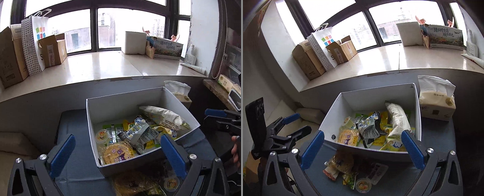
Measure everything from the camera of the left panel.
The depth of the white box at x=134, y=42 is 0.674 m.
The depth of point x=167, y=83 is 0.389 m.
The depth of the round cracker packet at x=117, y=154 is 0.252 m.
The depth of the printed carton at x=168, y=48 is 0.678 m.
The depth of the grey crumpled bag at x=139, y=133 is 0.281 m.
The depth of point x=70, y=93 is 0.383 m.
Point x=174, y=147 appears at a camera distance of 0.077 m.
